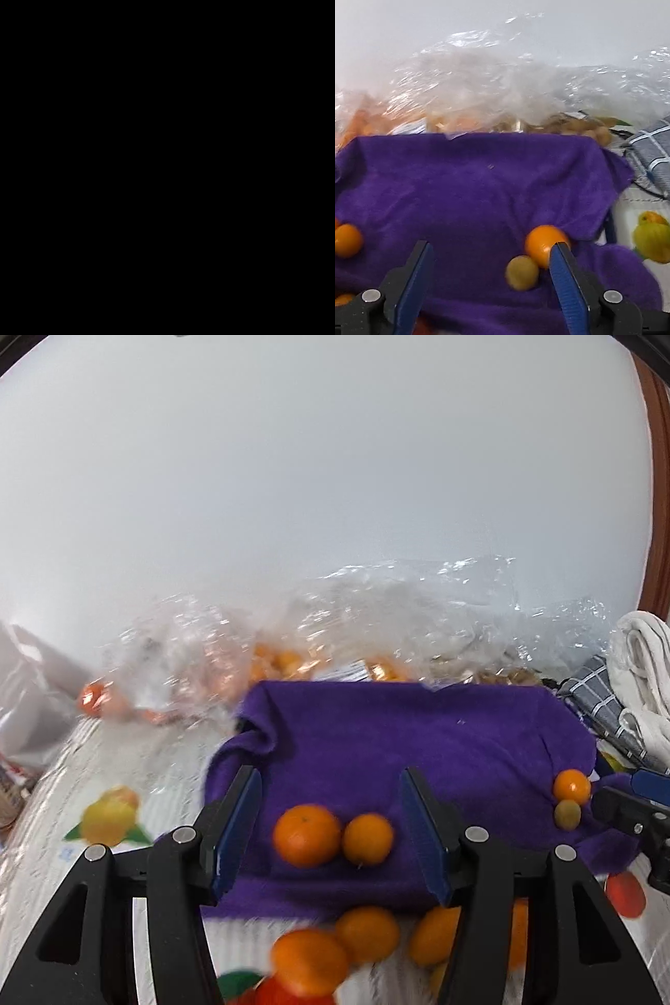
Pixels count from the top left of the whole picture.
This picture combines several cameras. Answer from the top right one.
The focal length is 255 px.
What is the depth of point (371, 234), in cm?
23.4
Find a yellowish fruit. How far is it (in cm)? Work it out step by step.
Position in the image: (521, 271)
Edges: (505, 279), (538, 267)
Span in pixels = √((538 - 505)² + (279 - 267)²) = 35 px
Real span ≈ 2.5 cm
Distance = focal length × real span / span in pixels = 255 × 2.5 / 35 = 18.2 cm
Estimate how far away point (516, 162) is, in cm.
28.7
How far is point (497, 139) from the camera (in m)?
0.29
